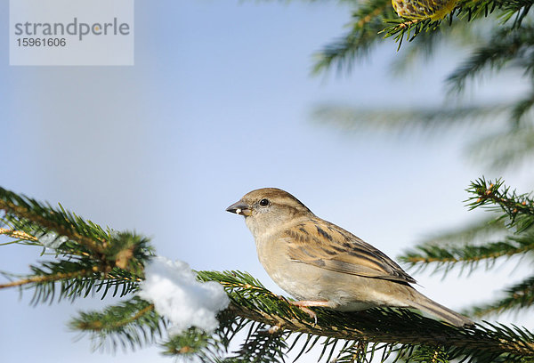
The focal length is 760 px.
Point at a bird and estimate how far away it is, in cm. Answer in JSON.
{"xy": [327, 261], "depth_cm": 41.8}
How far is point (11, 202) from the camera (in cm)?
27.8
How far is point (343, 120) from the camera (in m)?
0.604
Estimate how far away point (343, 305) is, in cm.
39.0
